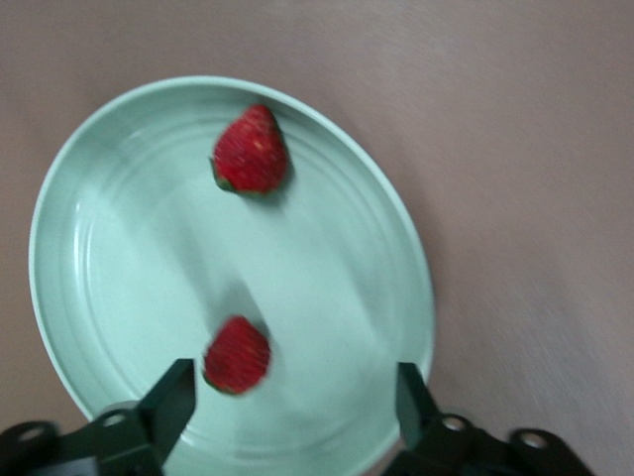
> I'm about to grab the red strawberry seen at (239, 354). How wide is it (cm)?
3 cm
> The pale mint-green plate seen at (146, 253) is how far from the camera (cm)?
20 cm
